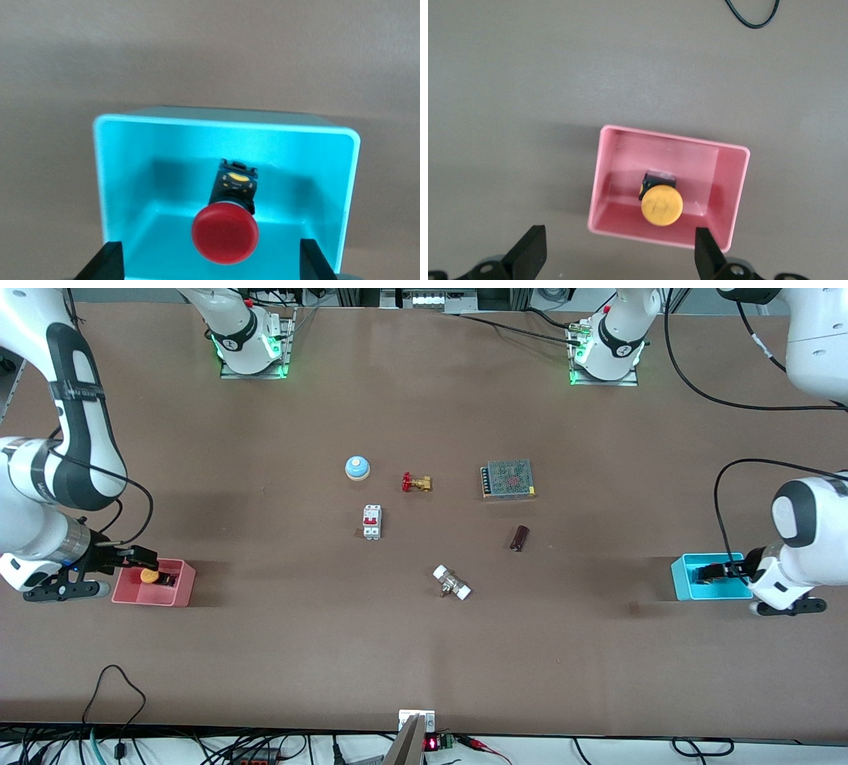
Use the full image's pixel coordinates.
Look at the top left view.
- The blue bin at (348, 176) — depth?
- 6.5 inches.
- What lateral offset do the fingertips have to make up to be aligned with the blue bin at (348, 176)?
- 2.9 inches to the right.
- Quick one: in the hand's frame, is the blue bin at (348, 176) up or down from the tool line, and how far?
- 1.5 inches up.
